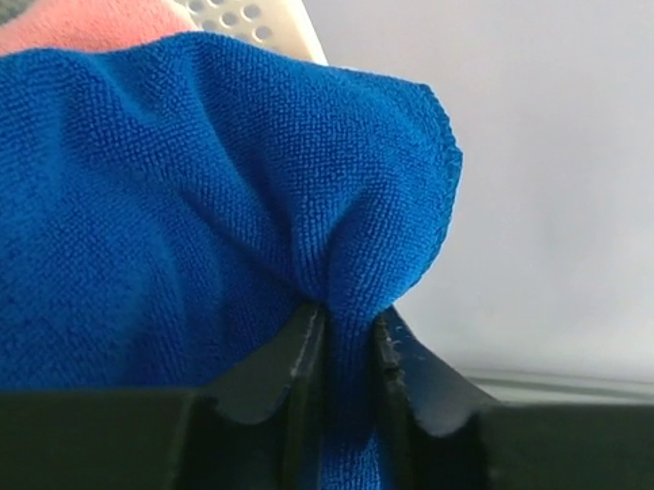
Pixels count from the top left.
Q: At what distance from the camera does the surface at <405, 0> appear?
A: approx. 288 mm
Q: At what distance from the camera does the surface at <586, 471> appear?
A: approx. 31 mm
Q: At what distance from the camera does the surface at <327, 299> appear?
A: approx. 125 mm
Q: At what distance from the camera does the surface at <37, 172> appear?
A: approx. 121 mm
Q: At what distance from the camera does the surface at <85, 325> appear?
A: approx. 121 mm
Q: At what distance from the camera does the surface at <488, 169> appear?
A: approx. 364 mm
